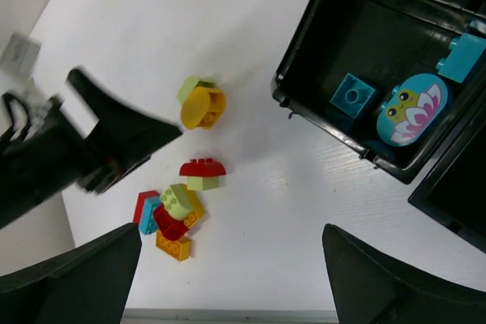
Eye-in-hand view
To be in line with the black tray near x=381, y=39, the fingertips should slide 13.6 cm right.
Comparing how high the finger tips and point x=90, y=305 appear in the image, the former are higher.
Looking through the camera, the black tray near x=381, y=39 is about 30.1 cm away.
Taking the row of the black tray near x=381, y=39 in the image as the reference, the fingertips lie below it.
